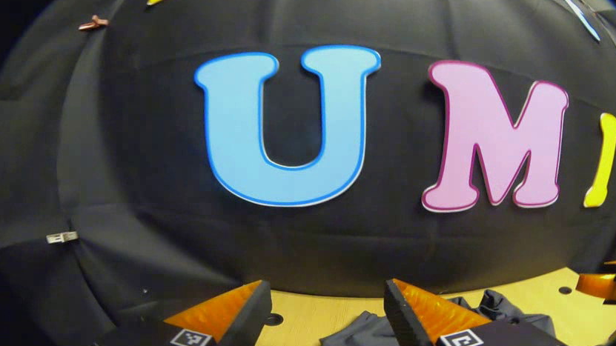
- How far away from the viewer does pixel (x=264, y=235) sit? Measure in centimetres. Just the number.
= 48
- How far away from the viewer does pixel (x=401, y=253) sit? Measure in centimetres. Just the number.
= 44
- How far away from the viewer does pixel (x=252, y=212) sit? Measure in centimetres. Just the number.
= 46
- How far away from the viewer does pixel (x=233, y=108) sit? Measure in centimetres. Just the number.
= 40
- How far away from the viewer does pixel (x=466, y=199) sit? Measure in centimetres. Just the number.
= 37
